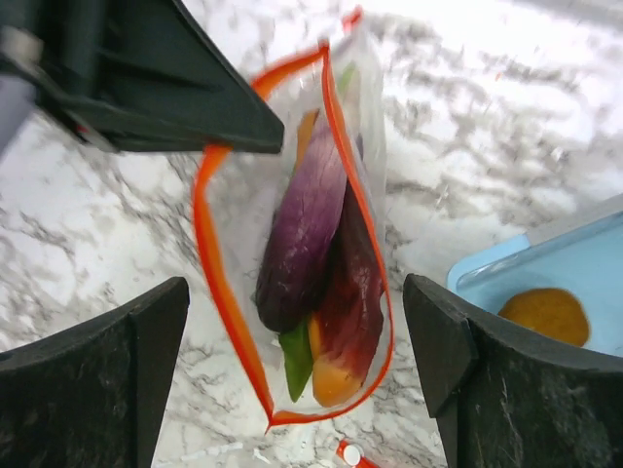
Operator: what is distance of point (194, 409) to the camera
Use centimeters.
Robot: 36.9 cm
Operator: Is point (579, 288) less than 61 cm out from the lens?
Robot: yes
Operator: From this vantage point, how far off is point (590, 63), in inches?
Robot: 14.7 in
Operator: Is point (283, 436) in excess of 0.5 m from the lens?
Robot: no
